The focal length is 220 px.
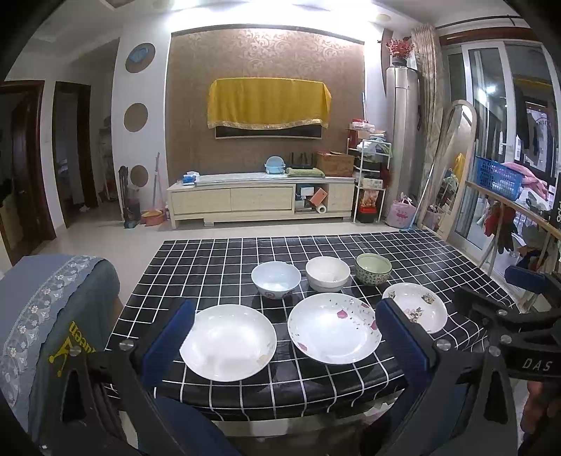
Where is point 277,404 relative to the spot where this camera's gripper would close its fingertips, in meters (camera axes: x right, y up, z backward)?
(-0.008, -0.232, -0.131)

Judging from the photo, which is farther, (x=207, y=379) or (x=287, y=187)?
(x=287, y=187)

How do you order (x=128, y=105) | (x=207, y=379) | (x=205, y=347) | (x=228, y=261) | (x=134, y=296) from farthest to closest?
(x=128, y=105) → (x=228, y=261) → (x=134, y=296) → (x=205, y=347) → (x=207, y=379)

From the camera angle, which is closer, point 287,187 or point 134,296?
point 134,296

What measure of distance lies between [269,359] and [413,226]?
2238mm

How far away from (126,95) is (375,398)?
277.4cm

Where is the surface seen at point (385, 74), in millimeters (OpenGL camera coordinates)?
(1133, 1773, -1685)

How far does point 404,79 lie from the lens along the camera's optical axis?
148.2 centimetres

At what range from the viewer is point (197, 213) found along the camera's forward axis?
182.7 cm

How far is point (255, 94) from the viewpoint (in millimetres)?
1687

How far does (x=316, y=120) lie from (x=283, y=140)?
39.5cm

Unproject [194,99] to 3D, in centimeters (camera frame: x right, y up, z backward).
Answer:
(-86.4, 131.0, -165.3)

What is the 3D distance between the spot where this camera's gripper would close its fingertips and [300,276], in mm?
372

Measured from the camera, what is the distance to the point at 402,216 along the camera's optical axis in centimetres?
194.2

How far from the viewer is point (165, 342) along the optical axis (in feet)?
0.253

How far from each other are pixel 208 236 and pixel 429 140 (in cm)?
237.0

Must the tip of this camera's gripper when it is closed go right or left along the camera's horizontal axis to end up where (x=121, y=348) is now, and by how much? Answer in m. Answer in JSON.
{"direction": "left", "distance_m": 0.066}

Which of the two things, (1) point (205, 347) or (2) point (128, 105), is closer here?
(1) point (205, 347)

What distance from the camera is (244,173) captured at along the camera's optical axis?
2.020 meters

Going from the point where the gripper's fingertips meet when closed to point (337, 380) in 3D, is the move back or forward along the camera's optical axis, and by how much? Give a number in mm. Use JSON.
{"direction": "forward", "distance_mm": 169}

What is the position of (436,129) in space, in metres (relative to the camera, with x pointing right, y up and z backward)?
(1.585, 1.097, -1.610)

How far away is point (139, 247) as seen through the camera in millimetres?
1521

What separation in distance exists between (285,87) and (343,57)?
31.95 inches

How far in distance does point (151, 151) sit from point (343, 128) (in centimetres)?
200.1

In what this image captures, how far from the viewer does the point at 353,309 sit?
1.446 ft

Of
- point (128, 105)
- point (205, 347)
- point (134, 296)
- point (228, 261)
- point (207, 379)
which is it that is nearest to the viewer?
point (207, 379)

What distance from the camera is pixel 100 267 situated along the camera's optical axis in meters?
0.568
